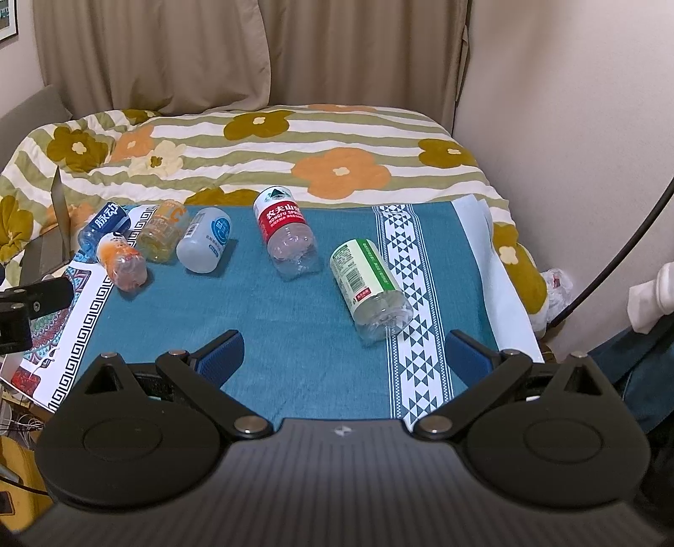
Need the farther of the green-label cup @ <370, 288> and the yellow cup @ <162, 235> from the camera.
yellow cup

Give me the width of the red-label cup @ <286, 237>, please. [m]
0.058

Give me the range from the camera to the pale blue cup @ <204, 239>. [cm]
36.4

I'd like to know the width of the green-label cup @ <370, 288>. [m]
0.059

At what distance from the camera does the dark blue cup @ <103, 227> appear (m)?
0.378

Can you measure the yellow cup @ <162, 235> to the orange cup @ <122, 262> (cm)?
6.9

